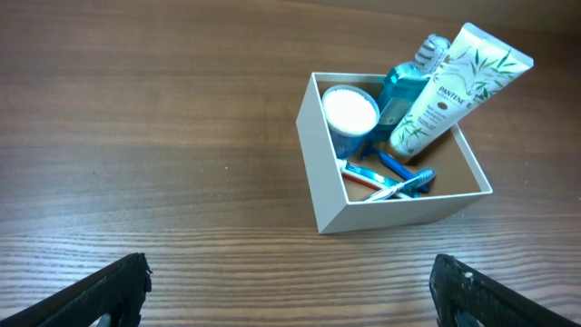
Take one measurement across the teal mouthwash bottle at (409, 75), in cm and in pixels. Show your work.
Actual span ≈ 16.5 cm
Edges: (369, 136), (436, 35)
Apparent span = √((436 - 369)² + (136 - 35)²) = 121 px
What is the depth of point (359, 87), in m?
0.414
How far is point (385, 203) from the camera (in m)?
0.306
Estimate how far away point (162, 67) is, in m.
0.474
